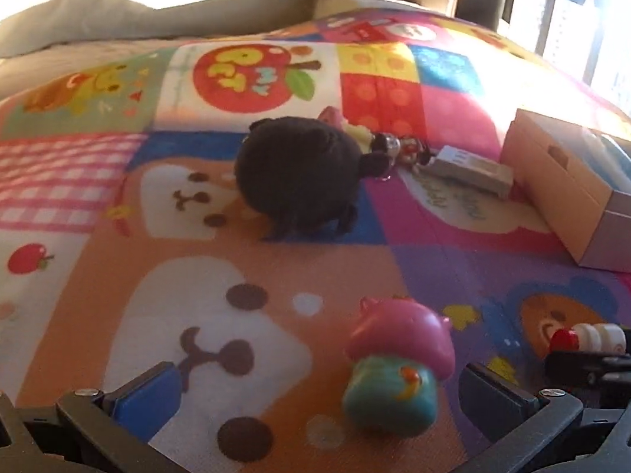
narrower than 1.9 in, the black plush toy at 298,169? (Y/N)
N.
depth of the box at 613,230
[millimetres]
I'd estimate 284 mm.
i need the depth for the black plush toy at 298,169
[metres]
Somewhere near 0.259 m.
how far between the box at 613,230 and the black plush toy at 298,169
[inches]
Close to 9.5 in.
